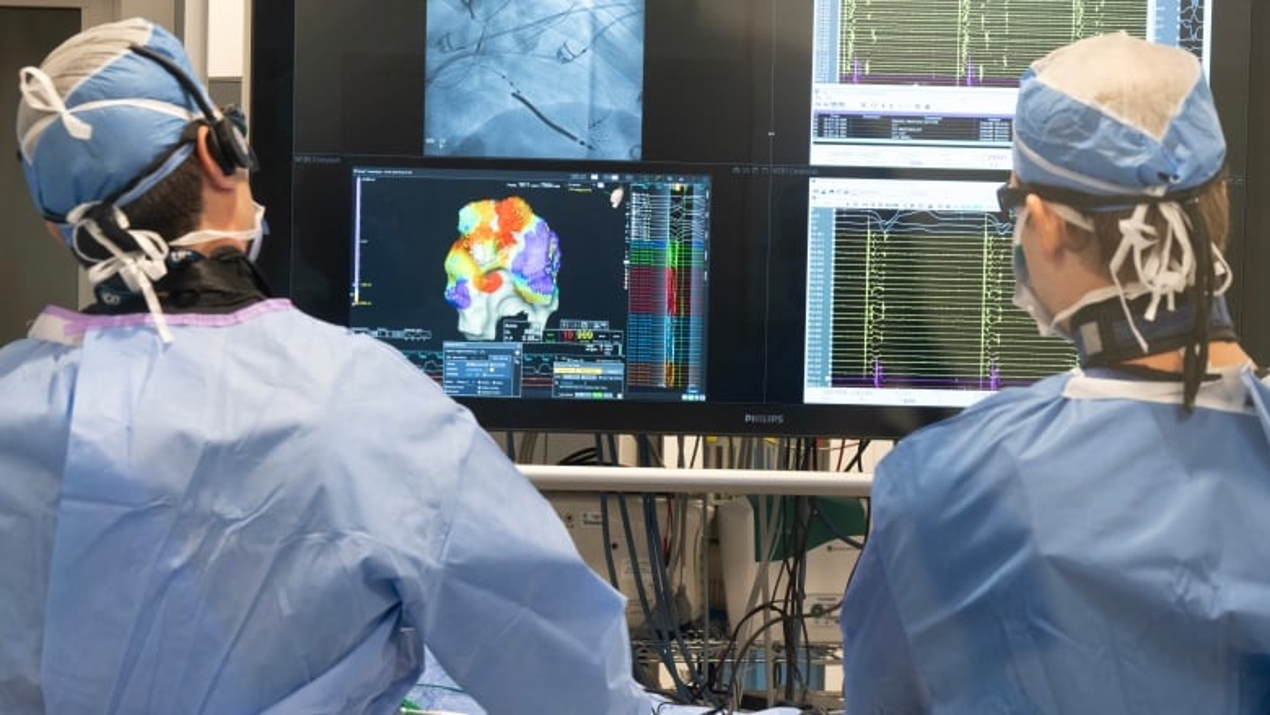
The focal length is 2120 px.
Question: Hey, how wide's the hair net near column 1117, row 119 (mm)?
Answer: 218

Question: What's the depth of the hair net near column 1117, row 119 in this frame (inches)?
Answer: 88.2

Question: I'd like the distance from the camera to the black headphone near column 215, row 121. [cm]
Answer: 231.4

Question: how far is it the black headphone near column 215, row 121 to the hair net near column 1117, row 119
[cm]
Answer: 97.0

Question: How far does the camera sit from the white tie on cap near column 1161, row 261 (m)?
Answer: 2.214

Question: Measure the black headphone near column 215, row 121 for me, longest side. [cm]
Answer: 18.3

